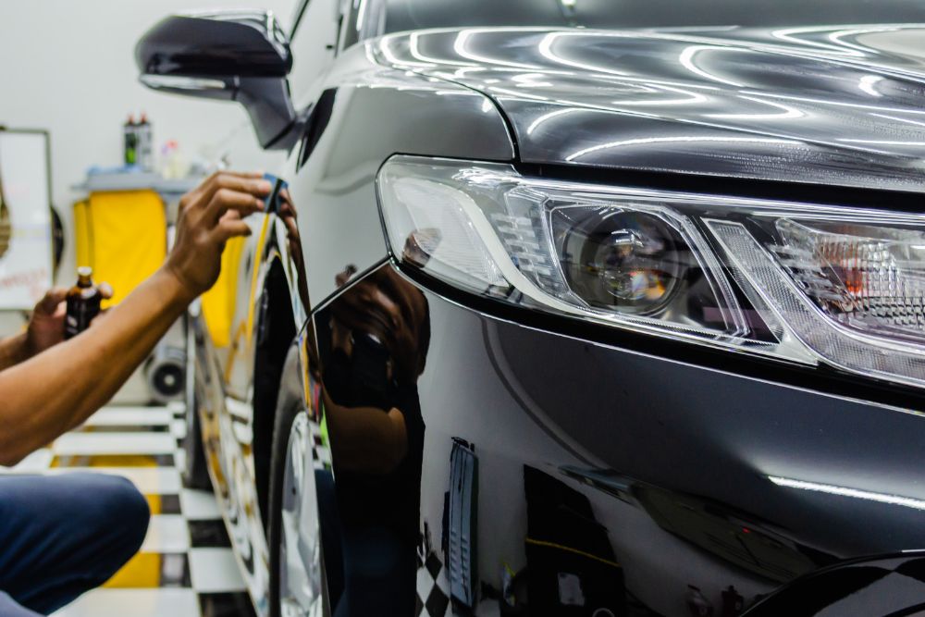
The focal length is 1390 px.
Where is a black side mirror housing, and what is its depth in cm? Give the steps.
Pixel: (226, 66)
Edge pixels: (148, 30), (290, 99)
Size in pixels = sqrt((290 - 148)**2 + (99 - 30)**2) = 158 px
Actual size ~ 22.6 cm
Depth = focal length * actual size / size in pixels = 1390 * 22.6 / 158 = 198.8 cm
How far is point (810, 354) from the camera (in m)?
1.433
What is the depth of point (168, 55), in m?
1.978
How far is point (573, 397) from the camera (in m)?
1.442
